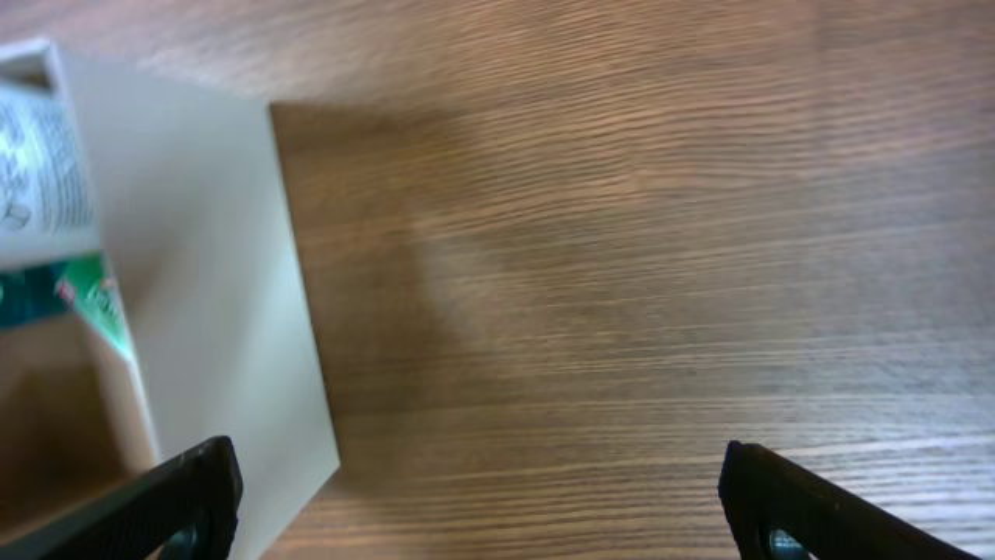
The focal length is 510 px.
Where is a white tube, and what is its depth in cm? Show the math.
Location: (47, 209)
Opposite edges: (49, 95), (49, 260)
Size in the image = 260 − 95 = 165 px
Physical size ≈ 5.1 cm
Depth = focal length × physical size ÷ size in the image = 510 × 5.1 ÷ 165 = 15.8 cm
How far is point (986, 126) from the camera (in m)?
0.191
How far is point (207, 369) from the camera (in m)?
0.177
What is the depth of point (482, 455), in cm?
24.9
